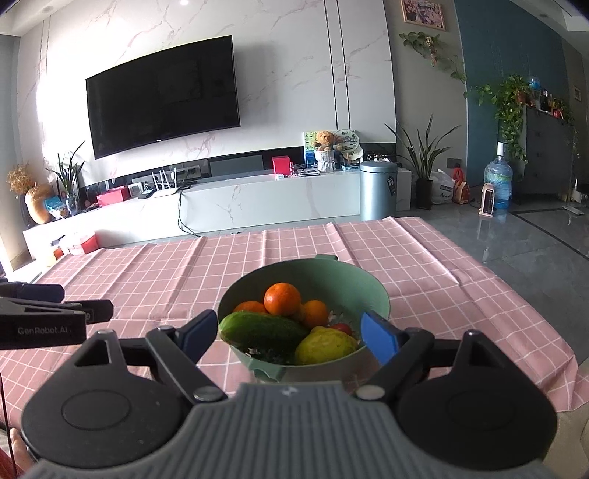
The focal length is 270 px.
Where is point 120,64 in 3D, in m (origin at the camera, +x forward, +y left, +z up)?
(1.434, 1.291, 1.391)

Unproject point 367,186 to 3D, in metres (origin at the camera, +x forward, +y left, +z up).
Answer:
(1.625, -0.474, 0.381)

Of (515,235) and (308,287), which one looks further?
(515,235)

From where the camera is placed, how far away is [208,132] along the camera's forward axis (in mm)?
1792

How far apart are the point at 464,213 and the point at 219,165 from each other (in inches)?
75.10

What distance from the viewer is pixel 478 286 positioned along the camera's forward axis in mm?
397

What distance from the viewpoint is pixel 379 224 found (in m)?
0.679

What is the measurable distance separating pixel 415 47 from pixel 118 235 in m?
2.751

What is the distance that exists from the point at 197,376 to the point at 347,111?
6.856 ft

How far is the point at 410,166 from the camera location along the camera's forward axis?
1975mm

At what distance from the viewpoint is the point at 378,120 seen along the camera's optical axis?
1.863 meters

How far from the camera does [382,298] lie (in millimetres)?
296

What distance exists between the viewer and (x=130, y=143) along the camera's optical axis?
65.28 inches

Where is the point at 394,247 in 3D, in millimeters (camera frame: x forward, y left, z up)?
(566, -222, 3)

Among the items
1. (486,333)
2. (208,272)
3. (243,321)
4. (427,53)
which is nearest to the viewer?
(243,321)

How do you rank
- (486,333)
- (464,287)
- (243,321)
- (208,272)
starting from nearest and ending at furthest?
(243,321) < (486,333) < (464,287) < (208,272)

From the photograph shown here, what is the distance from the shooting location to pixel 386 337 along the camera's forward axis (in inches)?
3.93

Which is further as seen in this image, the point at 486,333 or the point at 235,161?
the point at 235,161

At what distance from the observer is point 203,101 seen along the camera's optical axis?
63.35 inches

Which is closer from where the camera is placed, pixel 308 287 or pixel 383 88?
pixel 308 287

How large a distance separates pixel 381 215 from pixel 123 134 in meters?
1.892

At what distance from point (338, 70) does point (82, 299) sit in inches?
79.35

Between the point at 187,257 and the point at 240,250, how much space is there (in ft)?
0.408
